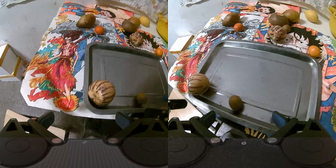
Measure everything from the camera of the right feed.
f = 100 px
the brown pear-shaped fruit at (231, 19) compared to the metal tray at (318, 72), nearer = metal tray
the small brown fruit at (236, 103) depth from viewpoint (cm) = 18
